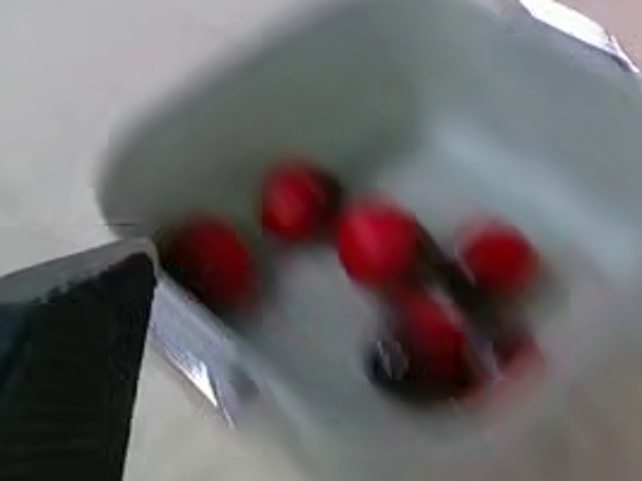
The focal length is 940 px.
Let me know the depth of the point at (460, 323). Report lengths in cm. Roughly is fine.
Approx. 28 cm.
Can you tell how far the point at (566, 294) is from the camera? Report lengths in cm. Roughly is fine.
Approx. 30 cm.
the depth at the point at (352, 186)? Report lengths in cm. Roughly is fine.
Approx. 33 cm.
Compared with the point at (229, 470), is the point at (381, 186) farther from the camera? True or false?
True.
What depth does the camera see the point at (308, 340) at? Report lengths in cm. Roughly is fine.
Approx. 30 cm.
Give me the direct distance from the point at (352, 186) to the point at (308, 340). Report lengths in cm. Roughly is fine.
Approx. 6 cm.
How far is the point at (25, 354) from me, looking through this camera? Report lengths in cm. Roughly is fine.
Approx. 7 cm.
